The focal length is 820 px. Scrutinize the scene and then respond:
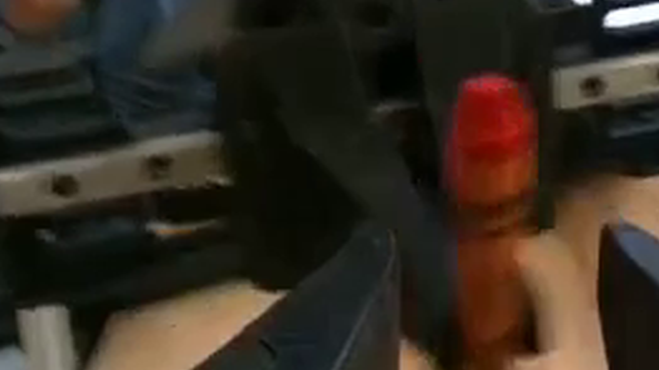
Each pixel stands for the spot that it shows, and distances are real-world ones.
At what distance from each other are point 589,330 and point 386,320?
397mm

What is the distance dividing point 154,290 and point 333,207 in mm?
516

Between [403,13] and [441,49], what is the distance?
2.1 cm

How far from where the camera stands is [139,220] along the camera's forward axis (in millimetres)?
201

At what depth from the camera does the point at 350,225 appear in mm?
156

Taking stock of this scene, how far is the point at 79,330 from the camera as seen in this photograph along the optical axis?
64.2 cm

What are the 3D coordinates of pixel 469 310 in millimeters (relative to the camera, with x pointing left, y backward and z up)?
(-20, -113, -17)

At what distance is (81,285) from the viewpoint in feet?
0.661

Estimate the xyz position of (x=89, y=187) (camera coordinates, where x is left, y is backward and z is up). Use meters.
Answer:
(0.051, -0.186, 0.000)

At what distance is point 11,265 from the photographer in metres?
0.196

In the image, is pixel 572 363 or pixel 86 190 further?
pixel 572 363

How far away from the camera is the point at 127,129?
0.626 feet

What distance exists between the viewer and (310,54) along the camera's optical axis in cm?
16.6

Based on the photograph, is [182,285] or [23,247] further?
[182,285]

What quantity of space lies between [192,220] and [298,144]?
0.161 feet

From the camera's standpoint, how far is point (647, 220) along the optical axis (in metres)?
0.507

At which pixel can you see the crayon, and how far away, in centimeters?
[489, 210], 10.0 centimeters
